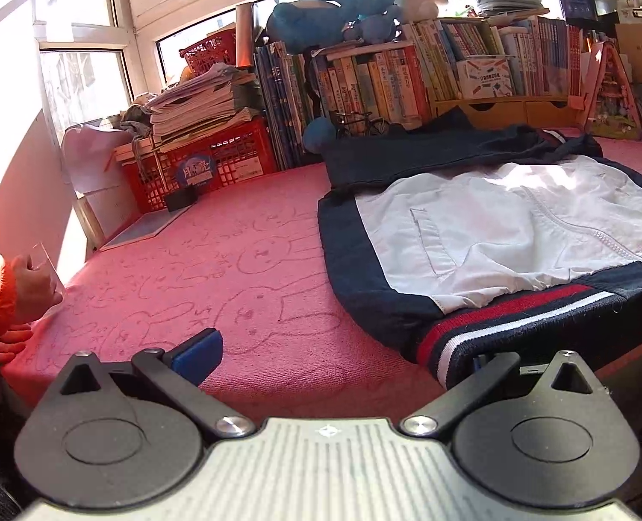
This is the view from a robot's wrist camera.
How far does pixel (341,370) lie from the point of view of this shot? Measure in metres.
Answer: Pixel (341,370) sits about 0.176 metres away.
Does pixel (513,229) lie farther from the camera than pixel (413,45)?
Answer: No.
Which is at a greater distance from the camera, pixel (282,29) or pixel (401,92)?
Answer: Looks like pixel (401,92).
